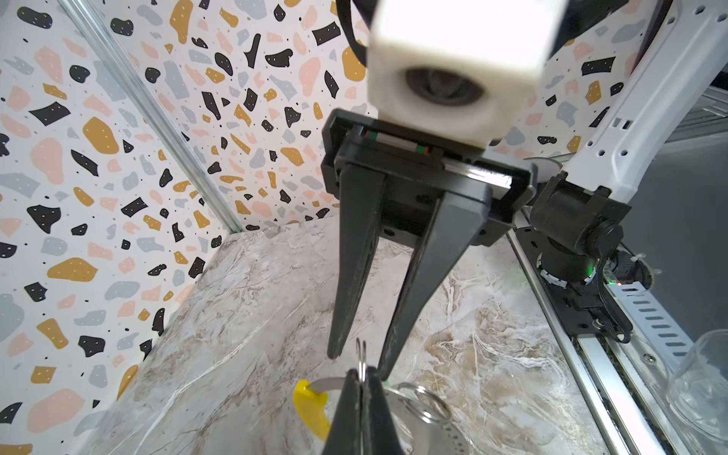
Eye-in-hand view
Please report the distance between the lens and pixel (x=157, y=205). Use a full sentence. The distance between the lens and pixel (x=157, y=205) is 23.7 in.
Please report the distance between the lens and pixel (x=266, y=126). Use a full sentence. The distance between the lens and pixel (x=266, y=126) is 24.5 in.
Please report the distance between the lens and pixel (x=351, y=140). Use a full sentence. The distance between the lens and pixel (x=351, y=140) is 4.6 in.
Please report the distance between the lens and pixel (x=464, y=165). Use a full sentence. The distance between the lens and pixel (x=464, y=165) is 4.6 in.
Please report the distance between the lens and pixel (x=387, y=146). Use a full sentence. The distance between the lens and pixel (x=387, y=146) is 4.5 in.
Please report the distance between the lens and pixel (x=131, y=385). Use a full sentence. The distance between the lens and pixel (x=131, y=385) is 18.7 in.
